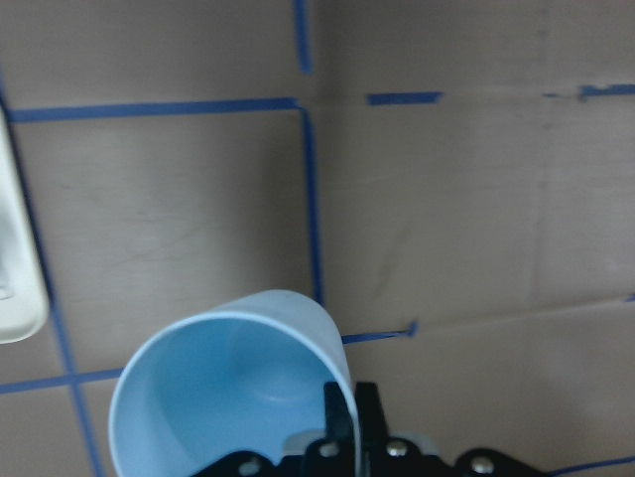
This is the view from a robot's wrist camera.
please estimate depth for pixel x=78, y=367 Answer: 42.8 cm
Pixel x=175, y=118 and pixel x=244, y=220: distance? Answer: 10.5 cm
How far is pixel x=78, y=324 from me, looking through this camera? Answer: 41.7 cm
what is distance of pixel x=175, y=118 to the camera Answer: 38.2 cm
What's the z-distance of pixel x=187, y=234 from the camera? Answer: 41.3 cm
